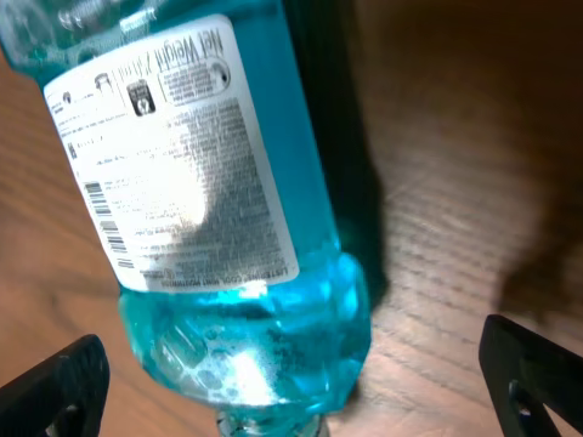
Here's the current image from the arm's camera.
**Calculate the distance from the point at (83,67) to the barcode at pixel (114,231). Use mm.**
37 mm.

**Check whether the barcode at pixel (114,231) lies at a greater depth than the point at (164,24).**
Yes.

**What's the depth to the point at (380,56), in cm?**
9.1 cm.

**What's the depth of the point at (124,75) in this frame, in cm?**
7.7 cm.

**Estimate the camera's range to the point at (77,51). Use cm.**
7.9 cm.

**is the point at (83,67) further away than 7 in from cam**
No.

